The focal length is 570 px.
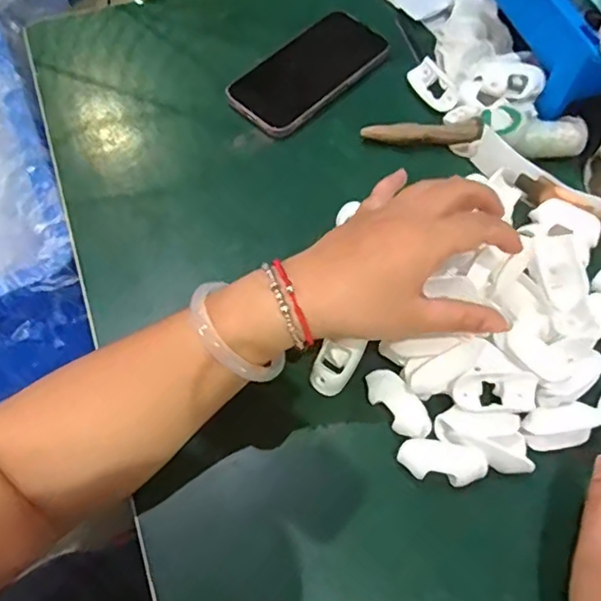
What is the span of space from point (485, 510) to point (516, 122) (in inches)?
11.46

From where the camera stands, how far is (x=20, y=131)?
18.76 inches

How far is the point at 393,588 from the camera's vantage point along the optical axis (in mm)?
341

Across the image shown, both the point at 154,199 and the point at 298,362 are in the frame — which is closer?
the point at 298,362

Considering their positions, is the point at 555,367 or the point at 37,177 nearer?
the point at 555,367

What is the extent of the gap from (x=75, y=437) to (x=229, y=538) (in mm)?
114

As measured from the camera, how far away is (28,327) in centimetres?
45.9

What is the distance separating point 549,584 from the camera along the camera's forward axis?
33.7cm

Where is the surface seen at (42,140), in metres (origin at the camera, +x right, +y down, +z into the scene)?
(-0.215, -0.133, 0.477)

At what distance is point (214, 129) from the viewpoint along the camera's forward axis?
0.481m

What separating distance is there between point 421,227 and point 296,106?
0.223 metres

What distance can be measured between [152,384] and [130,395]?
1.4 centimetres

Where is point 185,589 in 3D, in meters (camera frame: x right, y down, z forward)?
(-0.068, 0.171, 0.336)

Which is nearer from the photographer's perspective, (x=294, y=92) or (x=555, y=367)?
(x=555, y=367)

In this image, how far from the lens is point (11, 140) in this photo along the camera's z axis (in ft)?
1.546

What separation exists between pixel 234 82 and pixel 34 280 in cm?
23.8

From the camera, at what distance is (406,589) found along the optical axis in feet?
1.118

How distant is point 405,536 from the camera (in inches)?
13.87

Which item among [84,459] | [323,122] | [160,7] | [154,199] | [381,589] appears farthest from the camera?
[160,7]

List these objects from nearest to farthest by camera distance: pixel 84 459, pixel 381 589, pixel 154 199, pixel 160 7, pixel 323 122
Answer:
pixel 84 459 < pixel 381 589 < pixel 154 199 < pixel 323 122 < pixel 160 7

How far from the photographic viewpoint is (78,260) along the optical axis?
0.429 m

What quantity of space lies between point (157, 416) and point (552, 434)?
243 millimetres

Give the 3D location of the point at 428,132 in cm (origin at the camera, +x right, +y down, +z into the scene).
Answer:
(10.6, -13.9, 47.9)
